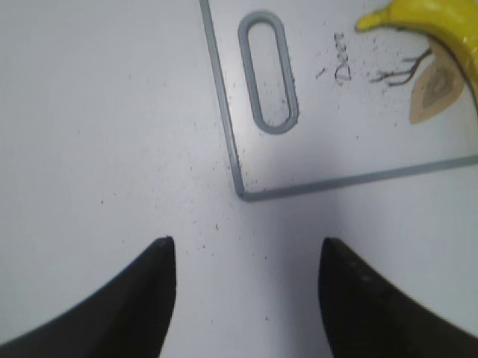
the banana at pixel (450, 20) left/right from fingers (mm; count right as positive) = 158
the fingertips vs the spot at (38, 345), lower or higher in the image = higher
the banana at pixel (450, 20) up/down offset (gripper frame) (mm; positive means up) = 79
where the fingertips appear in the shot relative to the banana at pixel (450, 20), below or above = below
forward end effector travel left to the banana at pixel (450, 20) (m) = 0.206
